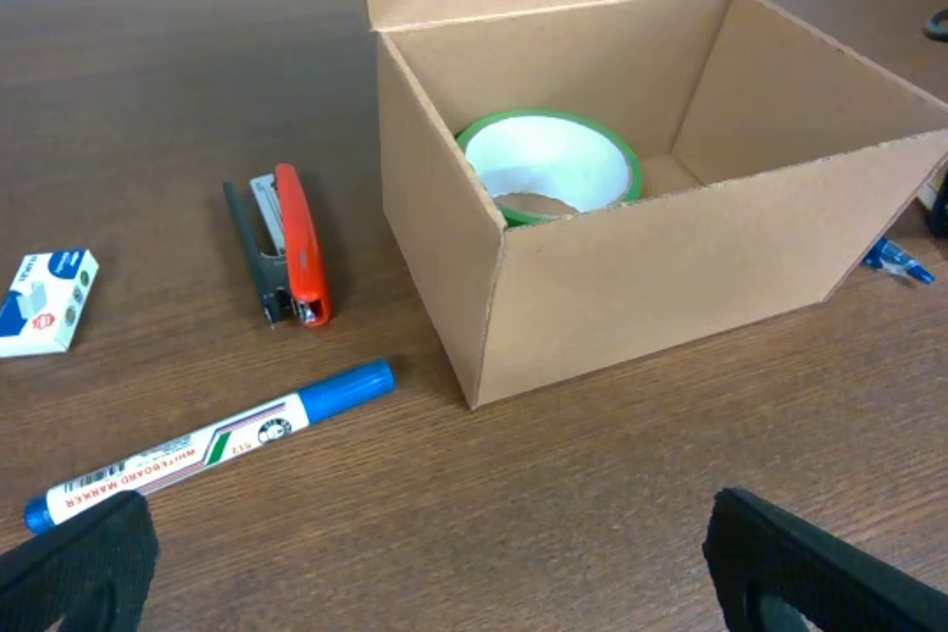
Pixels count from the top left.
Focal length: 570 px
Question: If I pad the canvas so the blue-capped white marker at x=220, y=441 ends up centred, which side needs the extra padding, right or left?
Answer: Left

Question: Seen from the camera, does reaching the green tape roll at x=539, y=151 from its right put the hand between the blue-capped white marker at x=220, y=441 and the green tape roll at x=539, y=151?
Answer: No

